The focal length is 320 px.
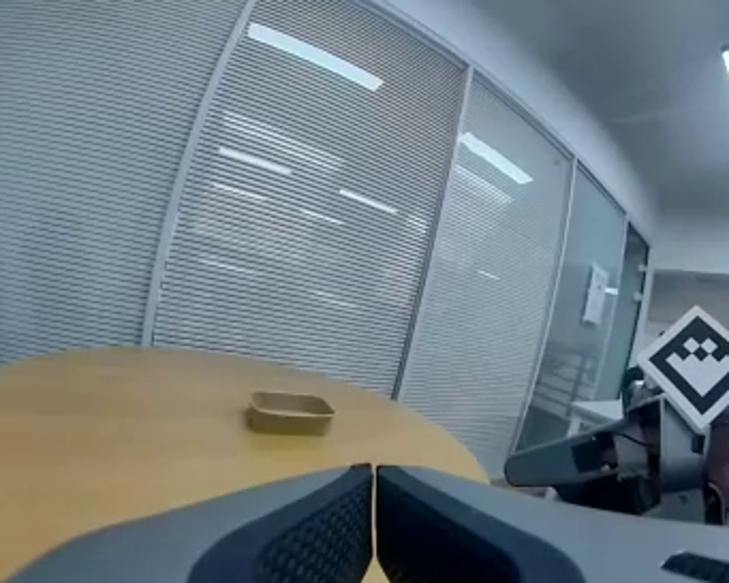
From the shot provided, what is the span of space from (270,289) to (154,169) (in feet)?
2.128

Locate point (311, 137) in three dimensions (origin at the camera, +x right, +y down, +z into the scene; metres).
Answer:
(-0.237, -0.681, 1.357)

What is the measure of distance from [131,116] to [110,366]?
3.062ft

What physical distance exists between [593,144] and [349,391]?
10.178 ft

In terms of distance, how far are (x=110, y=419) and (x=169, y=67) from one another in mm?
1297

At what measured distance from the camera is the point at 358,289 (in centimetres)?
151.6

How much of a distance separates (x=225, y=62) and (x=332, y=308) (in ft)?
3.768

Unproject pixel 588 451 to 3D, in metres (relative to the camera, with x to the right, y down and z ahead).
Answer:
(0.168, 0.118, 0.193)

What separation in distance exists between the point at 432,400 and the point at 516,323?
832 mm

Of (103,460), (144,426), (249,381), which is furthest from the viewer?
(249,381)

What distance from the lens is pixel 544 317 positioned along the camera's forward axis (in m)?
2.248

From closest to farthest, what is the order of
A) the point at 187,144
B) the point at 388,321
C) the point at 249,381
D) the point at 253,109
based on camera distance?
1. the point at 249,381
2. the point at 187,144
3. the point at 253,109
4. the point at 388,321

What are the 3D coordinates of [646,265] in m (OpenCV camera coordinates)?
(3.686, -0.406, 3.408)

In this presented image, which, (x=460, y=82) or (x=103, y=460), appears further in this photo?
(x=460, y=82)

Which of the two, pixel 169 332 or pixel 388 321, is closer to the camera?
pixel 169 332

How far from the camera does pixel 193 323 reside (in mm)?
1190

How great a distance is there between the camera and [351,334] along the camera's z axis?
1.515 m

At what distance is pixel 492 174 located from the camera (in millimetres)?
1881

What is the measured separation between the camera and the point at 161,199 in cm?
108.2

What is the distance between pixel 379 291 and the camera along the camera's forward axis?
5.143 ft

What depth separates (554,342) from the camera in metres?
2.360

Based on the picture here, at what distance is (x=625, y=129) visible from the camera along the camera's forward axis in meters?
2.661

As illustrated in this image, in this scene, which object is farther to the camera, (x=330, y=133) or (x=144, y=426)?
(x=330, y=133)
